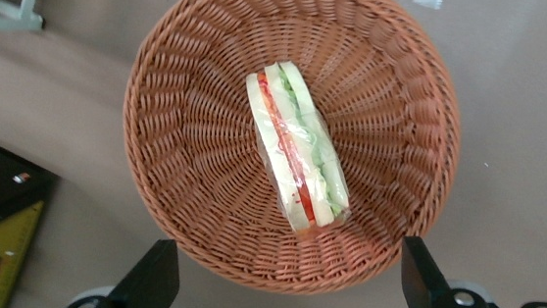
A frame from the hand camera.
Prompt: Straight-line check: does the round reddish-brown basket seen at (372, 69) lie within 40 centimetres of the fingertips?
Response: Yep

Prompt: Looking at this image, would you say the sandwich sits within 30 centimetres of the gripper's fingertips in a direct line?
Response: Yep

